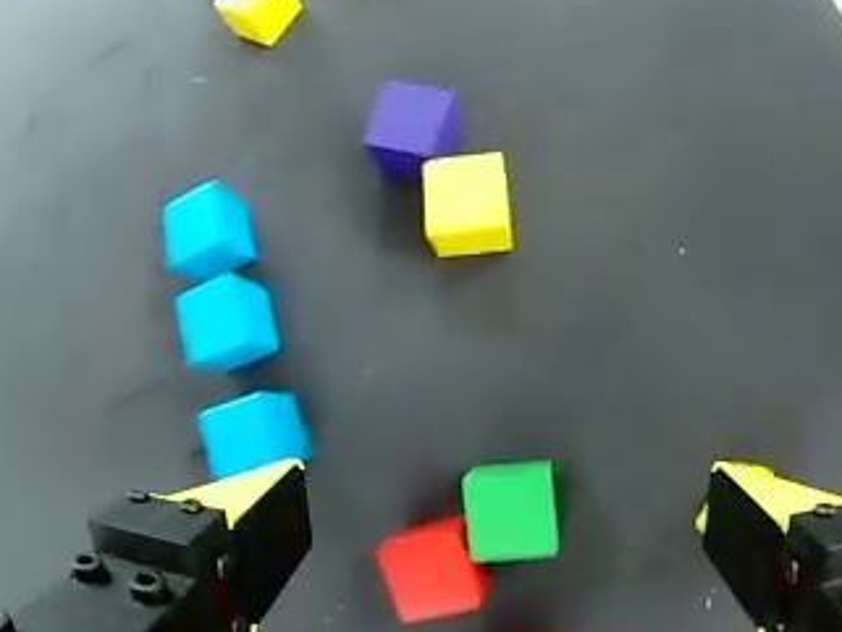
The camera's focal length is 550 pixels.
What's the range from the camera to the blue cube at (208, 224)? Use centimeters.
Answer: 21 centimeters.
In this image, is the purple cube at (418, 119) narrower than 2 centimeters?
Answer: No.
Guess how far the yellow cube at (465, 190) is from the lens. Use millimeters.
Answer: 203 millimeters.
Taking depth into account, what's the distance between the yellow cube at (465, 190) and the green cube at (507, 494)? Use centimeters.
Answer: 11 centimeters.
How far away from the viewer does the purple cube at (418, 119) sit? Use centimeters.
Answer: 21 centimeters.
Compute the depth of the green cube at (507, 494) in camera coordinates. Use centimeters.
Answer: 18 centimeters.
